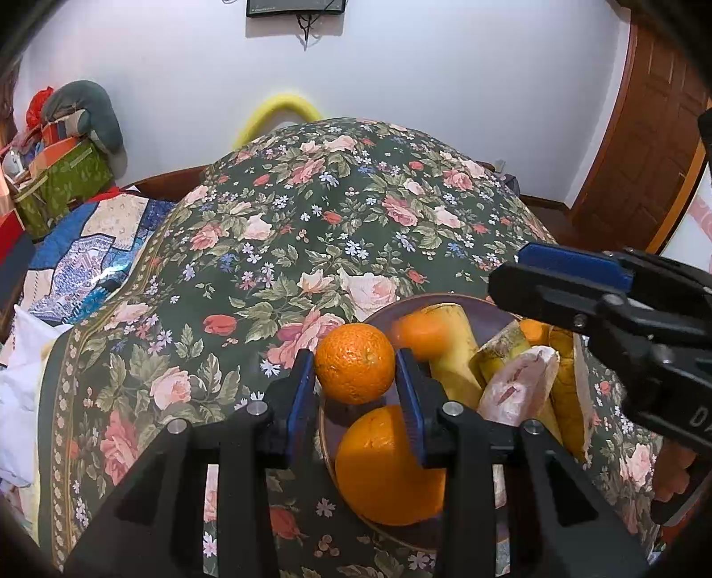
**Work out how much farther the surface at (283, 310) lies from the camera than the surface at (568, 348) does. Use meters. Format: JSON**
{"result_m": 0.104}

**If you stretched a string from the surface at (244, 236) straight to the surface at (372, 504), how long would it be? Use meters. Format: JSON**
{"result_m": 0.293}

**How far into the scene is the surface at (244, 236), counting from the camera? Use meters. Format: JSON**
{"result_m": 0.300}

